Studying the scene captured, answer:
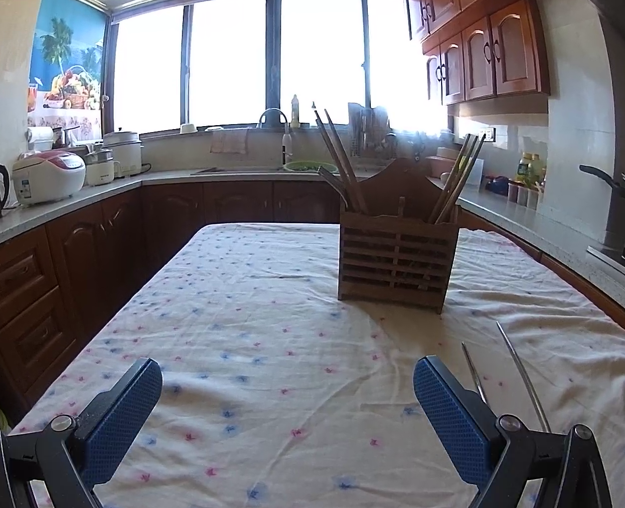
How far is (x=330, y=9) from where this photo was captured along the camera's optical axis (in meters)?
1.749

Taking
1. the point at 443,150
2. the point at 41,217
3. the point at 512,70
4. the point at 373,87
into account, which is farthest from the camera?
the point at 373,87

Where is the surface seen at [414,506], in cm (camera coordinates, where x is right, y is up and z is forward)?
(6.9, -15.5, 13.7)

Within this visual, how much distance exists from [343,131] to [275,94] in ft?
1.826

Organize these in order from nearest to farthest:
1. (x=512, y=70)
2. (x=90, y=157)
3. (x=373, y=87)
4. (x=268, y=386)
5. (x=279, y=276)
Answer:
(x=268, y=386), (x=279, y=276), (x=512, y=70), (x=90, y=157), (x=373, y=87)

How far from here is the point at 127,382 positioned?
78mm

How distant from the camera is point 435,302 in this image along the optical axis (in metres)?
0.370

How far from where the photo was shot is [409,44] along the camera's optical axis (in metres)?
1.697

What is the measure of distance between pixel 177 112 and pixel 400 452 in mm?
2391

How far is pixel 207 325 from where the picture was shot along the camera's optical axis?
0.323 m

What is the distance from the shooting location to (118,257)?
1.240 meters

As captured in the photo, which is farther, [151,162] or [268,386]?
[151,162]

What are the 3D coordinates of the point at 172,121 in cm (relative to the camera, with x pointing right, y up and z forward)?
(-102.2, 101.0, 198.0)

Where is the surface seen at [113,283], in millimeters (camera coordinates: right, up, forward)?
(-907, -126, 1198)

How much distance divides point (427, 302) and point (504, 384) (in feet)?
0.503

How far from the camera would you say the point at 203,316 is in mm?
339

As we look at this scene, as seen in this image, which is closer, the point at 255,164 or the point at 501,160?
the point at 501,160

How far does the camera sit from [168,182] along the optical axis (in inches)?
55.83

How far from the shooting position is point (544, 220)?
0.815 m

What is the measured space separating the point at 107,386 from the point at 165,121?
2277 millimetres

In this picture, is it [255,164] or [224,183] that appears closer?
[224,183]

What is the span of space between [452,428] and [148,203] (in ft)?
5.506

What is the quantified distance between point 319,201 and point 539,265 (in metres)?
1.080
